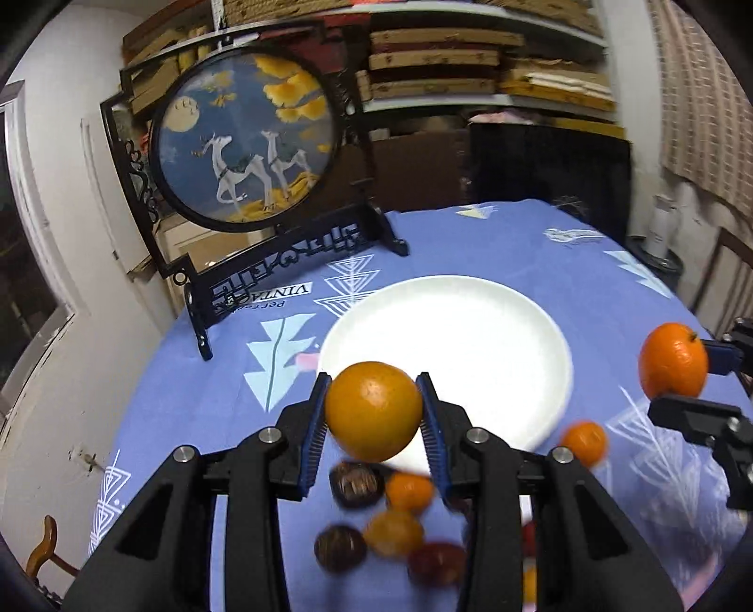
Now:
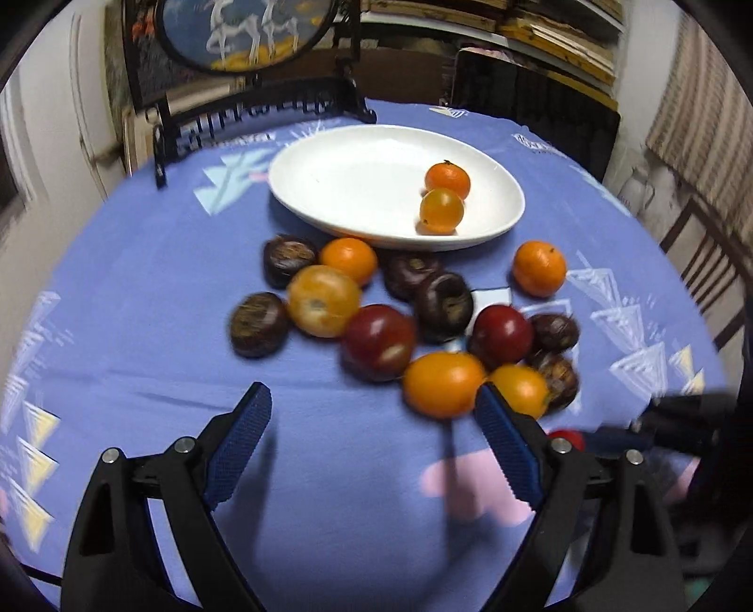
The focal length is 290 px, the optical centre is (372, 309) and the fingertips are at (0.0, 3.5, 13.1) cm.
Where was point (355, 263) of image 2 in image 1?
[416, 497]
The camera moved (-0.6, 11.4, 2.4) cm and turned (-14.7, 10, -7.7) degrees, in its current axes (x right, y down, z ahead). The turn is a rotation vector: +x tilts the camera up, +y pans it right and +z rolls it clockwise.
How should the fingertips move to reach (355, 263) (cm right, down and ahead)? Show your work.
Match in image 1: (416, 497)
Lens distortion: too large to triangulate
Depth ≈ 17.9 cm
Right of the camera = (x − centre x) × depth ÷ focal length = (355 − 372) × 17.9 ÷ 290 = -1.0 cm
Down from the camera = (y − centre y) × depth ÷ focal length = (263 − 309) × 17.9 ÷ 290 = -2.8 cm
Offset = (right, down, depth) − fingertips = (-1.0, -2.8, 17.9) − (0.0, 3.5, 13.1) = (-1.0, -6.3, 4.8) cm
If I closed now, would that point be between the fingertips? no
